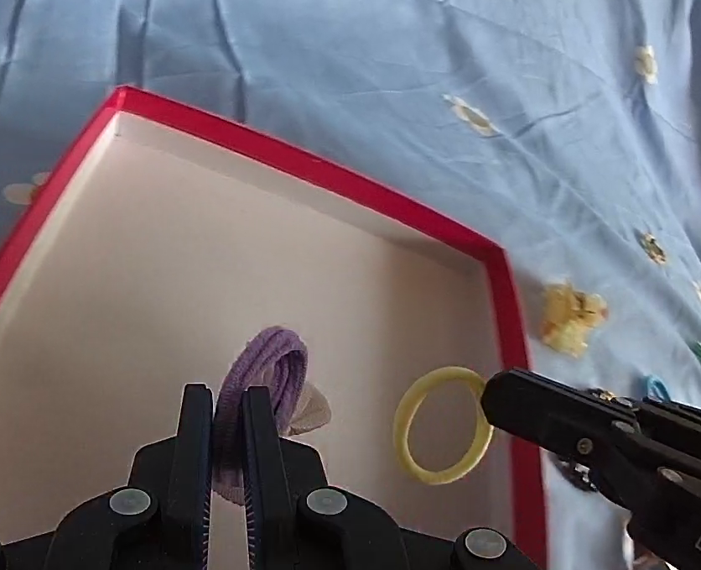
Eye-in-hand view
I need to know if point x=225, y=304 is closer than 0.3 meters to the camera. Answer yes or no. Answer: Yes
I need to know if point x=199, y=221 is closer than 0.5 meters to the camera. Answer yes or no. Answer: Yes
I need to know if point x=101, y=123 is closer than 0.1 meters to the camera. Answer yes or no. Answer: No
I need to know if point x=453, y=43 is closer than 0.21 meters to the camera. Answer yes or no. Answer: No
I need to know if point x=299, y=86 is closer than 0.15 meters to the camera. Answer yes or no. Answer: No
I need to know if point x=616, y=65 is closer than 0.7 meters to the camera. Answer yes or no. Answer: Yes
